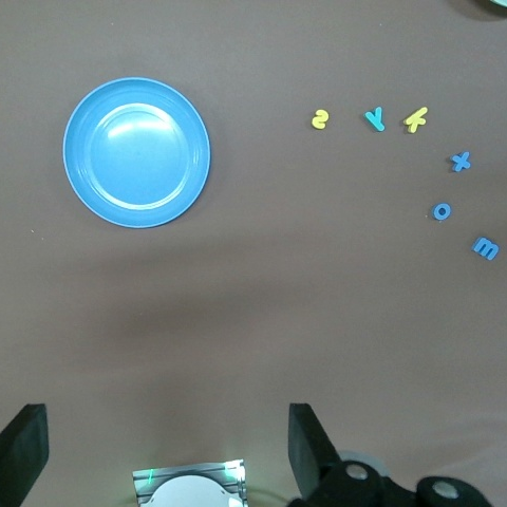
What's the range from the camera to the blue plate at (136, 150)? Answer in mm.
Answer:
567 millimetres, roughly.
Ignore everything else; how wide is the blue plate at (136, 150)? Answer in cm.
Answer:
19.8 centimetres or so.
